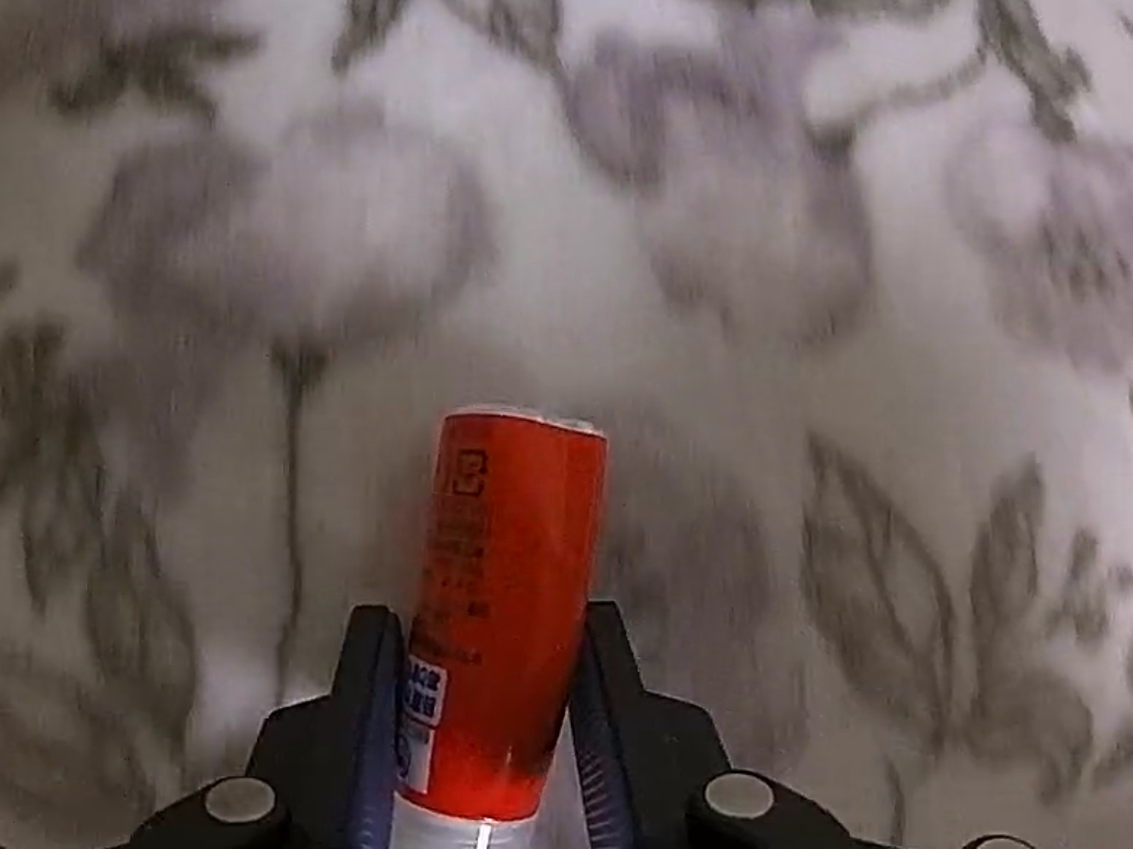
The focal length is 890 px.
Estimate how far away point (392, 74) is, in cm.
14.5
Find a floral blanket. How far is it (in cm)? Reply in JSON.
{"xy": [102, 12], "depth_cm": 14.3}
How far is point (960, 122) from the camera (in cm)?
15.2
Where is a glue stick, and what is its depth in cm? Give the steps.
Location: (514, 491)
Edge pixels: (406, 674), (565, 699)
Size in the image = sqrt((565 - 406)^2 + (699 - 674)^2) = 161 px
True size ≈ 2.1 cm
Distance from the camera = focal length * true size / size in the image = 890 * 2.1 / 161 = 11.6 cm
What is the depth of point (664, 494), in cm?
13.6
